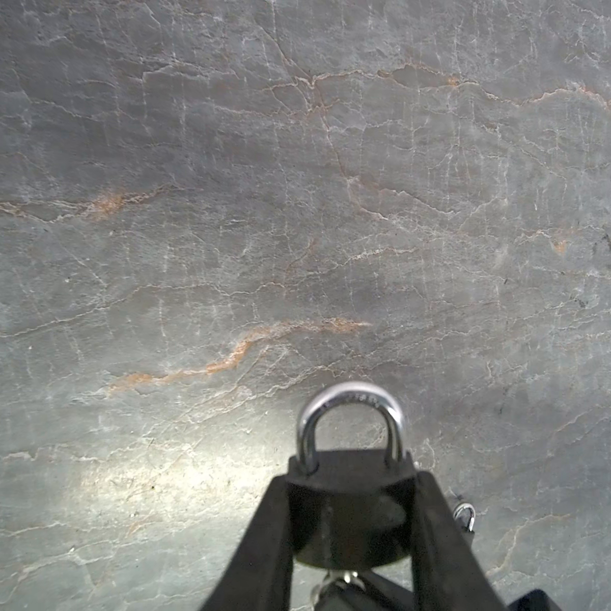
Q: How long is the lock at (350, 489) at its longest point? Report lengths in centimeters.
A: 5 cm
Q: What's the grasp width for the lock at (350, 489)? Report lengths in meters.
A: 0.03 m
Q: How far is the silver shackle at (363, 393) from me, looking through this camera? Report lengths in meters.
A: 0.08 m
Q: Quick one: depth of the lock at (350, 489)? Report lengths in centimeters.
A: 8 cm
